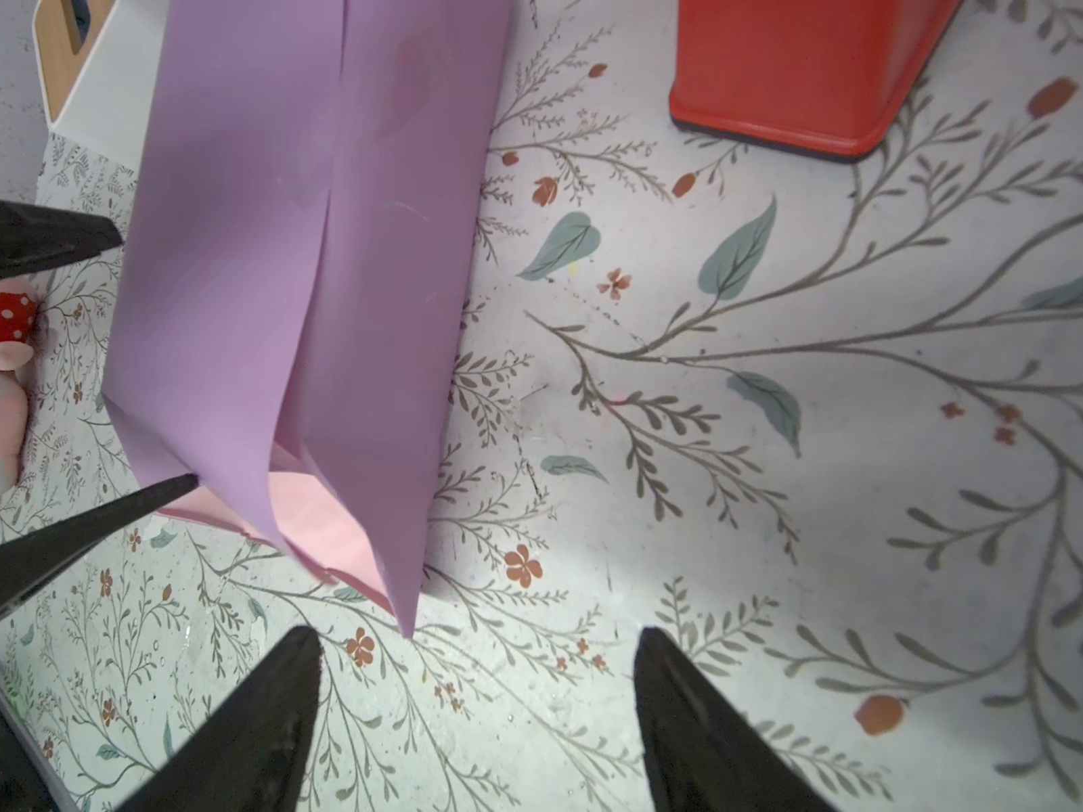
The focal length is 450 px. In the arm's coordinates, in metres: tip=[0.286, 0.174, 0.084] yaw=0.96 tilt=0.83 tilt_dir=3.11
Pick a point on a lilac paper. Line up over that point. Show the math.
Lilac paper: pixel (312, 120)
Going straight down, the gripper lands at: (588, 595)
Error right in the picture: about -0.055 m
Error up in the picture: about 0.138 m
Picture right, in the arm's axes = (cos(yaw), sin(yaw)) = (cos(0.96), sin(0.96)) = (0.574, 0.819)
Picture up, in the arm's axes = (-sin(yaw), cos(yaw)) = (-0.819, 0.574)
Move = error right * picture right + error up * picture up = -0.055 * (0.574, 0.819) + 0.138 * (-0.819, 0.574) = (-0.145, 0.034) m
Target = tip + move = (0.286, 0.174) + (-0.145, 0.034) = (0.141, 0.208) m
Length of the move = sqrt((-0.145)^2 + 0.034^2) = 0.149 m
Already lined up (within 0.02 m)? 0.149 >= 0.02, so no
